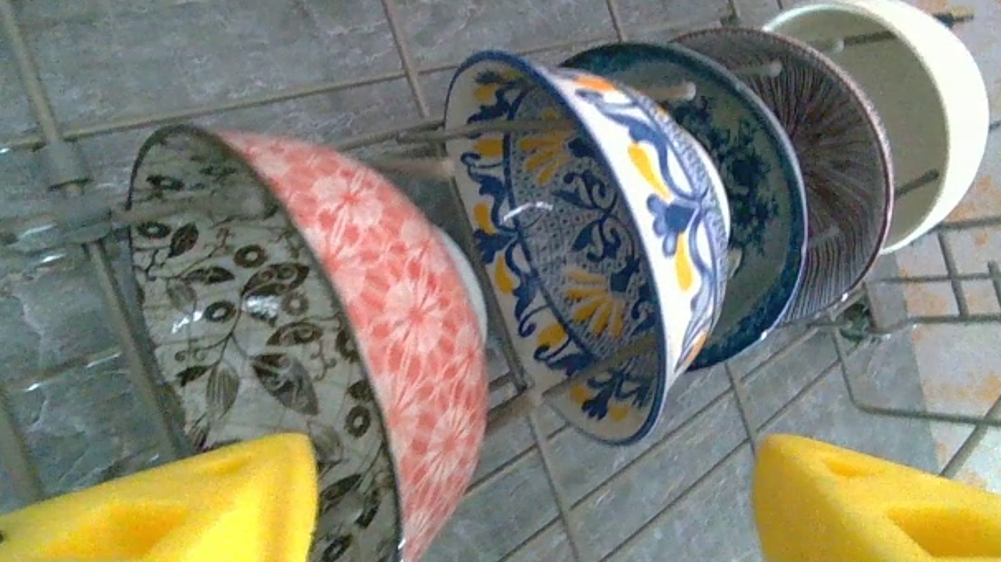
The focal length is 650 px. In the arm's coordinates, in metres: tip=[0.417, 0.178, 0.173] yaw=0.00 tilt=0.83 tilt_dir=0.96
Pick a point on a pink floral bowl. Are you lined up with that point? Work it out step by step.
Pink floral bowl: pixel (374, 313)
Going straight down, the gripper lands at: (446, 440)
Gap right in the image ≈ -0.017 m
Gap up in the image ≈ 0.023 m
Image right, in the arm's axes = (cos(yaw), sin(yaw)) = (cos(0.00), sin(0.00)) = (1.000, 0.000)
Image up, in the arm's axes = (-sin(yaw), cos(yaw)) = (0.000, 1.000)
Move = gap right × image right + gap up × image up = -0.017 × (1.000, 0.000) + 0.023 × (0.000, 1.000) = (-0.017, 0.023) m
Goal = tip + move = (0.417, 0.178) + (-0.017, 0.023) = (0.400, 0.201) m
Length of the move = √((-0.017)² + 0.023²) = 0.029 m
Lined up (within 0.02 m)? 0.029 ≥ 0.02, so no
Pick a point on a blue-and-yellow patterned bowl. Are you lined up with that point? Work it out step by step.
Blue-and-yellow patterned bowl: pixel (603, 253)
Going straight down, the gripper lands at: (446, 440)
Gap right in the image ≈ 0.088 m
Gap up in the image ≈ 0.050 m
Image right, in the arm's axes = (cos(yaw), sin(yaw)) = (cos(0.00), sin(0.00)) = (1.000, 0.000)
Image up, in the arm's axes = (-sin(yaw), cos(yaw)) = (0.000, 1.000)
Move = gap right × image right + gap up × image up = 0.088 × (1.000, 0.000) + 0.050 × (0.000, 1.000) = (0.088, 0.050) m
Goal = tip + move = (0.417, 0.178) + (0.088, 0.050) = (0.505, 0.228) m
Length of the move = √(0.088² + 0.050²) = 0.101 m
Lined up (within 0.02 m)? 0.101 ≥ 0.02, so no
